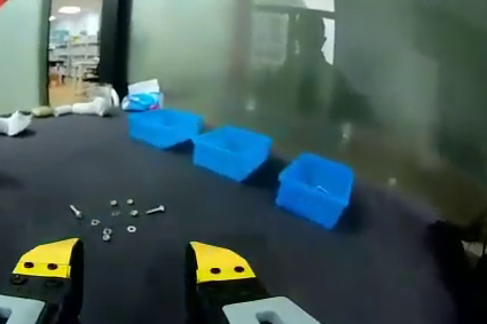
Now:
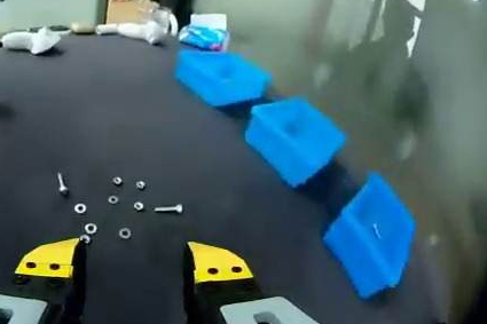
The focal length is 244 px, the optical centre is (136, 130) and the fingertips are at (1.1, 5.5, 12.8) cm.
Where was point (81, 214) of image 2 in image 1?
[97, 225]
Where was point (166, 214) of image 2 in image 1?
[154, 214]
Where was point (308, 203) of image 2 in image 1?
[256, 189]
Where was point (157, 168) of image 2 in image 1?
[136, 192]
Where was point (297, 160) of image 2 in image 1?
[238, 163]
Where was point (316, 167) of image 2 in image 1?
[256, 165]
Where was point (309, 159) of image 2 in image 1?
[248, 160]
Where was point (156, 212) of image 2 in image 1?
[147, 214]
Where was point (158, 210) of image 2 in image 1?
[148, 212]
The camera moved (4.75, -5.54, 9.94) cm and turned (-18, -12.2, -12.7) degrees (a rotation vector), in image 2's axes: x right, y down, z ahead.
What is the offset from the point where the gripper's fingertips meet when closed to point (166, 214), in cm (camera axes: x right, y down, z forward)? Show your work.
In image 1: (154, 214)
Lens distortion: small
With the camera's turn undone = (154, 214) rotated by (18, 12.2, 12.7) degrees = (195, 143)
Shift in y = 143 - 214 = -71 px
Pixels from centre = 143 - 130 = 13 px
Depth = (focal length * move down - pixels from centre * move ahead) / shift = (244 * (-5.54) - 13 * 9.94) / (-71) = (-1351.76 - 129.22) / (-71) = -1480.98 / (-71) = 20.9 cm
Right of the camera ≈ 2.7 cm
Down from the camera ≈ 7.6 cm
From the fingertips = (right, down, depth) - fingertips = (2.7, 7.6, 20.9) - (1.1, 5.5, 12.8) = (1.6, 2.1, 8.1) cm
Is that point where the fingertips would close? no
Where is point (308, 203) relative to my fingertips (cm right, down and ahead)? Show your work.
In image 1: (256, 189)
Lens distortion: too large to triangulate
Estimated depth ≈ 24.5 cm
Right of the camera ≈ 22.1 cm
Down from the camera ≈ 9.4 cm
From the fingertips = (right, down, depth) - fingertips = (22.1, 9.4, 24.5) - (1.1, 5.5, 12.8) = (21.0, 3.9, 11.7) cm
Is that point where the fingertips would close? no
